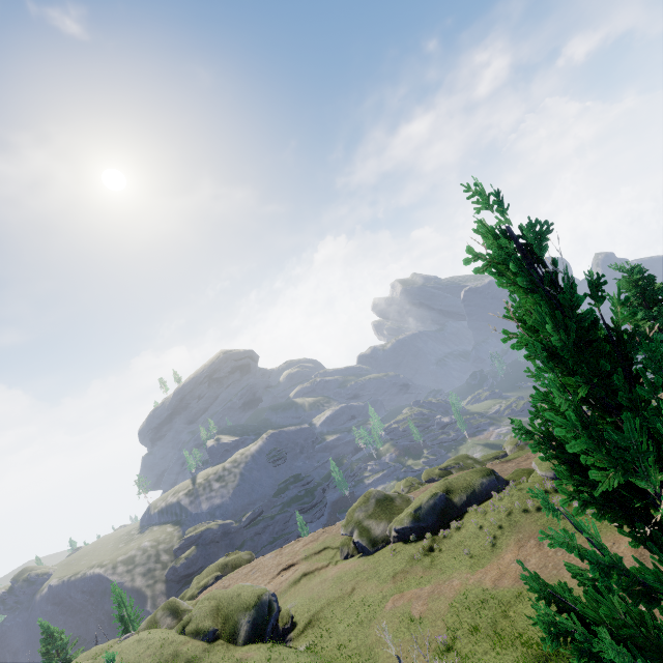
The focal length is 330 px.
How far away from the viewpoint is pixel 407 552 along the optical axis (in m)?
31.8

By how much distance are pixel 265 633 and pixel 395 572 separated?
12204 mm

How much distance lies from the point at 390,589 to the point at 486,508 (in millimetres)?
10878

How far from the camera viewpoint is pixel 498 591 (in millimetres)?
20984

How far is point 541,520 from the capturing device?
79.2 ft

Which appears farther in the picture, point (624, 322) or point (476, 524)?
point (476, 524)

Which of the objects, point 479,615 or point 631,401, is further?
point 479,615

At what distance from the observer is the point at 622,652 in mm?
2277

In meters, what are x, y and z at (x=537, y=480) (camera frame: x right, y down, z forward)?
(17.38, 12.56, 28.02)

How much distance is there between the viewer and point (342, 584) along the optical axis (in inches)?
1321

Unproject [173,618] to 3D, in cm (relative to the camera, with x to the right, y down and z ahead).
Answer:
(-1726, 3141, 3622)

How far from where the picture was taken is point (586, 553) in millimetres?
2844

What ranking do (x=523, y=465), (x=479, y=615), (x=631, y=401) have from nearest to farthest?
(x=631, y=401)
(x=479, y=615)
(x=523, y=465)

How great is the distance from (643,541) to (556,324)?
6.77 feet

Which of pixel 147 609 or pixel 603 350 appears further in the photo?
pixel 147 609

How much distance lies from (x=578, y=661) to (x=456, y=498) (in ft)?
113

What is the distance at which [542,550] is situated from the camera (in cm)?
2205

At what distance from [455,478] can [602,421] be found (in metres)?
35.8

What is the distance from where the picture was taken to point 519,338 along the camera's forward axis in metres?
3.15

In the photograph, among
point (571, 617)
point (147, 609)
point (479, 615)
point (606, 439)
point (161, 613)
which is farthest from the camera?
point (147, 609)

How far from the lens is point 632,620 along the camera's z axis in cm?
306

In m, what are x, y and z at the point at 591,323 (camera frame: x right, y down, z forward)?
(2.32, -0.07, 2.97)

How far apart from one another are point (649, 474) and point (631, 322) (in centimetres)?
3163
